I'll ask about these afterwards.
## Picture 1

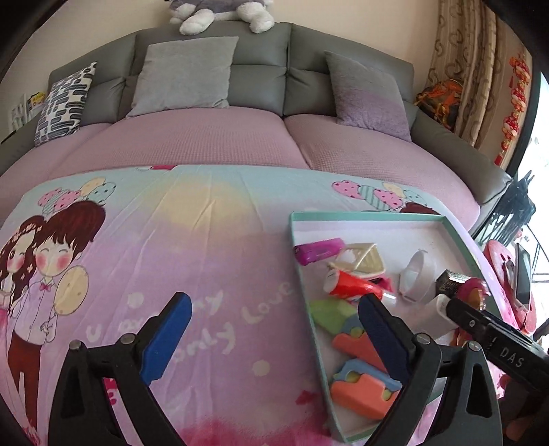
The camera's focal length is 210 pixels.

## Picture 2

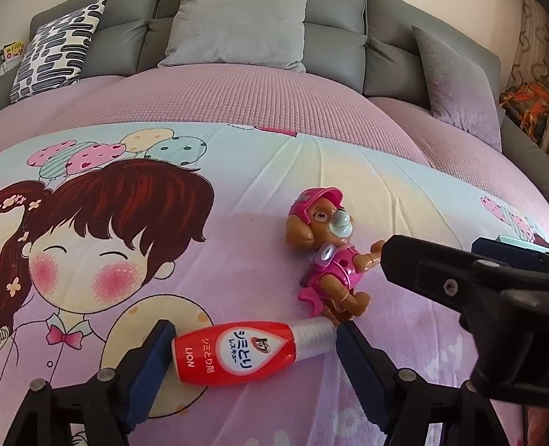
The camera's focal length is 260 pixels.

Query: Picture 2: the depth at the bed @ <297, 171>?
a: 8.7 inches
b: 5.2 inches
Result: a: 8.7 inches
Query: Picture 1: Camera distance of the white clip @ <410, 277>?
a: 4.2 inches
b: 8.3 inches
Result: b: 8.3 inches
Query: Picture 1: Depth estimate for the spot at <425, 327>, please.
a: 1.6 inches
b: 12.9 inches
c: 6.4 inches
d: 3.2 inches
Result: c: 6.4 inches
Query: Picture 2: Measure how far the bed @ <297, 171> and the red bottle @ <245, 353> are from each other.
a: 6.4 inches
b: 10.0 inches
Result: a: 6.4 inches
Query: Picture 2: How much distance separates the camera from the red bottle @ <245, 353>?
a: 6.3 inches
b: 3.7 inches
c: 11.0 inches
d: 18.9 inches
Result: b: 3.7 inches
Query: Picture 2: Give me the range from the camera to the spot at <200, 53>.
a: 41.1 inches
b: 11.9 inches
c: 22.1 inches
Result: c: 22.1 inches
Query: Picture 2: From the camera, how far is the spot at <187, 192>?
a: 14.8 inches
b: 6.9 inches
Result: b: 6.9 inches
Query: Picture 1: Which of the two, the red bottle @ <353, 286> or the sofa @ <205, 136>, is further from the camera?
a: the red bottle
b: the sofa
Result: b: the sofa
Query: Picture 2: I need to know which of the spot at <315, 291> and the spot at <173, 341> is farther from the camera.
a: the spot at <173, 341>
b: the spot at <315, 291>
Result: b: the spot at <315, 291>
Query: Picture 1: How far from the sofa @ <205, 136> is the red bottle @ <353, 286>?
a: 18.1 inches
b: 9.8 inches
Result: a: 18.1 inches
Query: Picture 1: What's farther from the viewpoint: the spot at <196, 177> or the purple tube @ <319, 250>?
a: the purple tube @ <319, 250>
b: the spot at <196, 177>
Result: b: the spot at <196, 177>
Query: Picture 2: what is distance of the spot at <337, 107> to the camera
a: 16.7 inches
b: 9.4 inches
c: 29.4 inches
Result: a: 16.7 inches
